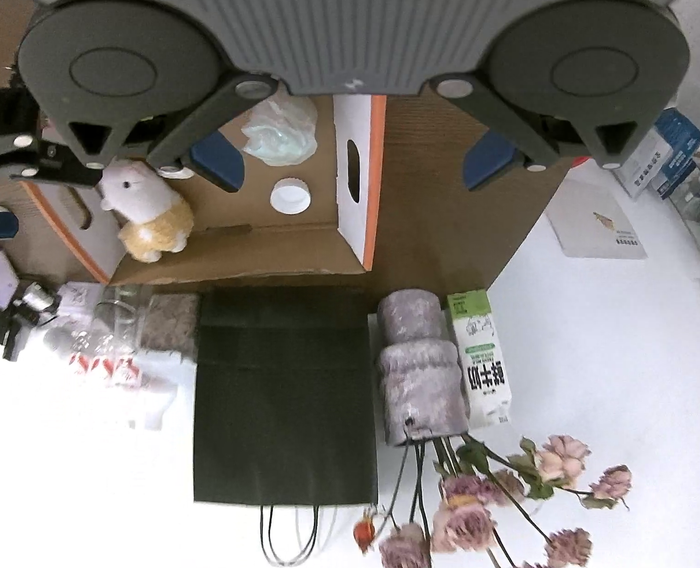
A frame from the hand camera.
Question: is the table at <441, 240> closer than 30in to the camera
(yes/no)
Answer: Yes

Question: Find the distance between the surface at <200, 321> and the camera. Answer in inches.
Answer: Approximately 19.2in.

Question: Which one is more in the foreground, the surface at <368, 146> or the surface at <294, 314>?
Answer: The surface at <368, 146> is in front.

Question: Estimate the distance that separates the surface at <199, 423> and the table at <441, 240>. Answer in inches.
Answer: Around 16.4in, point to point.

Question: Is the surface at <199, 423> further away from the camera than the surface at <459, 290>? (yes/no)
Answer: No

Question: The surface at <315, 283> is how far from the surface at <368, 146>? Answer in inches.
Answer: 12.5in

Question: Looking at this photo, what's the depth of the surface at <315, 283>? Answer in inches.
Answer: 21.0in.

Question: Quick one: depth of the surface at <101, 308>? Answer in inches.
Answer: 18.1in.

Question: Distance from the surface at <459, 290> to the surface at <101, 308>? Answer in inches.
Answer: 24.0in

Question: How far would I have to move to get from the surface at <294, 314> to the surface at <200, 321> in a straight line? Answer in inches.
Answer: It comes to 5.8in.

